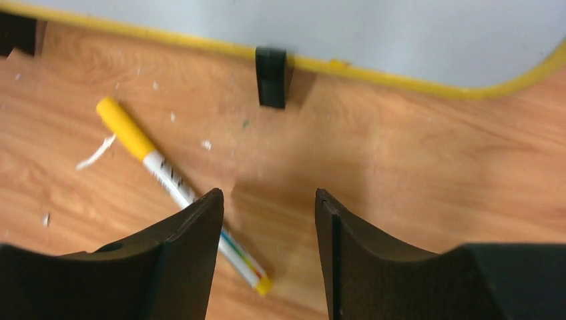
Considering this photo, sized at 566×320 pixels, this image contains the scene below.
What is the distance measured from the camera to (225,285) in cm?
16.5

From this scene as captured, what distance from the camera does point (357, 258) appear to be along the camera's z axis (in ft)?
0.233

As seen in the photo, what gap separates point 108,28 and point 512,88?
0.183m

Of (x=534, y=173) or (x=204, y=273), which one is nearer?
(x=204, y=273)

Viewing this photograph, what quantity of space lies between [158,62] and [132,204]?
0.086 metres

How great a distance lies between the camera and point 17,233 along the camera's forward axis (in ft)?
0.607

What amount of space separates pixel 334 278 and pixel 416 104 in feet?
0.321

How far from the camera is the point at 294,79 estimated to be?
0.154 metres

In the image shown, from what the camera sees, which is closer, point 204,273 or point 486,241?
point 204,273

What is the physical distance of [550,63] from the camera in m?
0.099

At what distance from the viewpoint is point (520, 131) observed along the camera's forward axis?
0.139 metres

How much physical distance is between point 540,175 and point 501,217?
0.088 ft

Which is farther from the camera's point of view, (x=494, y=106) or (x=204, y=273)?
(x=494, y=106)

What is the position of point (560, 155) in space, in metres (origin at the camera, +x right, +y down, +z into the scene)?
(0.134, -0.002, 0.137)

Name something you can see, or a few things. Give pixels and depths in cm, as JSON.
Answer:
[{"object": "marker", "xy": [150, 157], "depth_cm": 16.1}]

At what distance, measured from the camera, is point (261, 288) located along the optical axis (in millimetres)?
156

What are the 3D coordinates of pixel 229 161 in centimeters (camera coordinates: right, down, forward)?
(-2.9, 0.1, 16.2)

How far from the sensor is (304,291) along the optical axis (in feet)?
0.518
